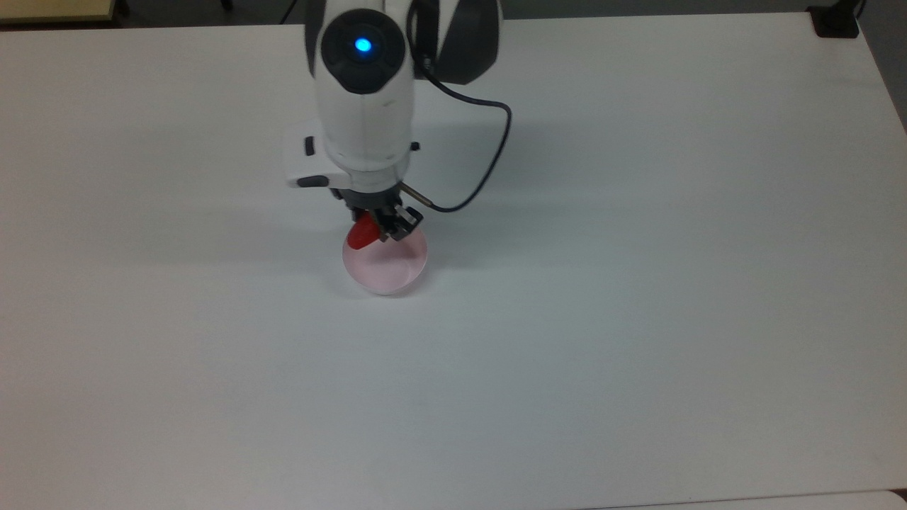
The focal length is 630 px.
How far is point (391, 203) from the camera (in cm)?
70.6
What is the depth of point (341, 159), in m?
0.597
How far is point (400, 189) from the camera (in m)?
0.701
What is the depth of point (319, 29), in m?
0.554
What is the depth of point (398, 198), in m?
0.717
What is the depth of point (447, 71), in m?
0.595
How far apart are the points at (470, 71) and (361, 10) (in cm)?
12.6
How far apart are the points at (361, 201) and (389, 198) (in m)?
0.031
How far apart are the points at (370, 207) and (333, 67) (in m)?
0.220
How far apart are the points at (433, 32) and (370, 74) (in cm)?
10.1
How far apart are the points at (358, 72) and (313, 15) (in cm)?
10.7
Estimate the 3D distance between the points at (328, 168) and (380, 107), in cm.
12.3
